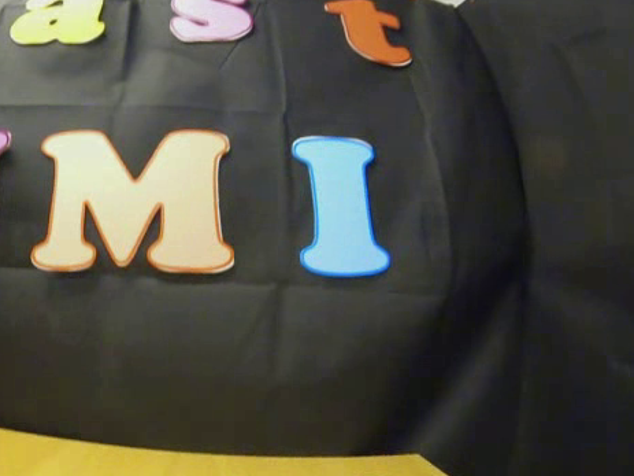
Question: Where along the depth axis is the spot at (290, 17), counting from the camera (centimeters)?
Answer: 96.6 centimeters

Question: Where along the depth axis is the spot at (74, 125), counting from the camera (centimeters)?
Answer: 75.7 centimeters

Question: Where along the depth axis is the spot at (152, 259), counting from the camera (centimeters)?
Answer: 72.4 centimeters

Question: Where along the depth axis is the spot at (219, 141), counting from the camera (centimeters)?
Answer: 81.2 centimeters

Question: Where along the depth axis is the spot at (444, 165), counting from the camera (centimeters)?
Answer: 92.1 centimeters

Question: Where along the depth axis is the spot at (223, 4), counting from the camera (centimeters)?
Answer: 93.9 centimeters

